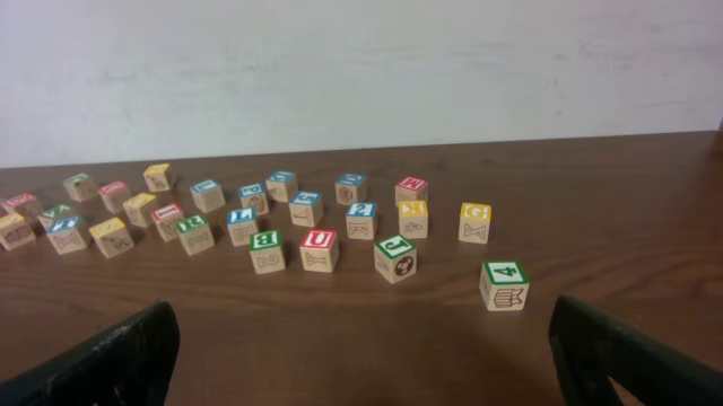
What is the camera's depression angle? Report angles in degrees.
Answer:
32
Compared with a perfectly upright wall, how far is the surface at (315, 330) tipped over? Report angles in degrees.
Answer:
90
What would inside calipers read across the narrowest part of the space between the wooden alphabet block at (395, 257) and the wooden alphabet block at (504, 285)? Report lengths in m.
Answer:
0.059
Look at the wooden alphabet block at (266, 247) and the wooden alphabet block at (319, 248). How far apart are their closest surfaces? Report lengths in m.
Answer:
0.018
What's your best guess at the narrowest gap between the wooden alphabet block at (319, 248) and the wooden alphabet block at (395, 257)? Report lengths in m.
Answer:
0.037
